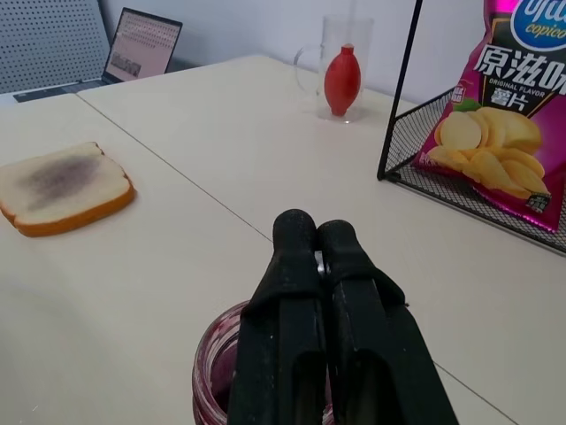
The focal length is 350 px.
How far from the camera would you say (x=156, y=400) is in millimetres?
186

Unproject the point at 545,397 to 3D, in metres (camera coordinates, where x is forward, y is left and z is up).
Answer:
(0.193, -0.150, -0.106)

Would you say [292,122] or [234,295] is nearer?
[234,295]

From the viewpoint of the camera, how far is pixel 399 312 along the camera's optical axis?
0.228 ft

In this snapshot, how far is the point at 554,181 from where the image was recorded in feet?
0.941

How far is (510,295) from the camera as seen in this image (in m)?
0.253

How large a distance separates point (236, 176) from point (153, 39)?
78.5 cm

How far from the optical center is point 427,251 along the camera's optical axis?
288mm

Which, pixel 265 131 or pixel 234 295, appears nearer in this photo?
pixel 234 295

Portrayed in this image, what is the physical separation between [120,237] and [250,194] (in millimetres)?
126

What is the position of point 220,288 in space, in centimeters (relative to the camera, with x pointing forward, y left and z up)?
(25.0, 4.2, -5.6)

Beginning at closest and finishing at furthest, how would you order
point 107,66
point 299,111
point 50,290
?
point 50,290, point 299,111, point 107,66

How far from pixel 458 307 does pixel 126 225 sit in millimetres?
274

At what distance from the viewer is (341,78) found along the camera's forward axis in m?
0.473

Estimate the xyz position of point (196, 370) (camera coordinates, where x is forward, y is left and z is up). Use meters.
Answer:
(0.107, 0.026, -0.050)

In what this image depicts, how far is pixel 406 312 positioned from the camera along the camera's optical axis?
0.230 feet

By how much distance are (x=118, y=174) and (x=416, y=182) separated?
30.7 centimetres

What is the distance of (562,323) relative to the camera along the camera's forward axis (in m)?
0.234

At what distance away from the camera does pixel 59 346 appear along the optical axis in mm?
209

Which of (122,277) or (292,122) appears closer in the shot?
(122,277)

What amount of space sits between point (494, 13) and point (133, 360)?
375 mm

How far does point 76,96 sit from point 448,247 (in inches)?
23.50

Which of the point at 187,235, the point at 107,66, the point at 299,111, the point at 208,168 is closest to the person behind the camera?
the point at 187,235
